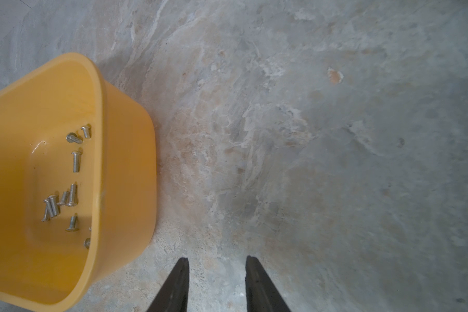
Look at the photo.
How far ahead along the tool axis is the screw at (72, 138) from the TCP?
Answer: I'd say 13.7 centimetres.
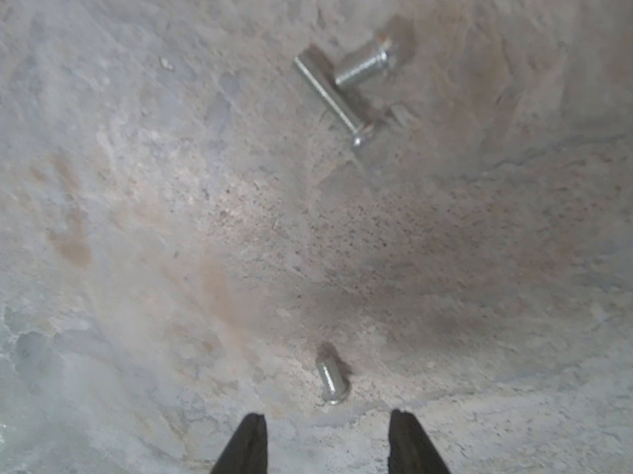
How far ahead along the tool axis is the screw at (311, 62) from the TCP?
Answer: I'd say 2.6 centimetres.
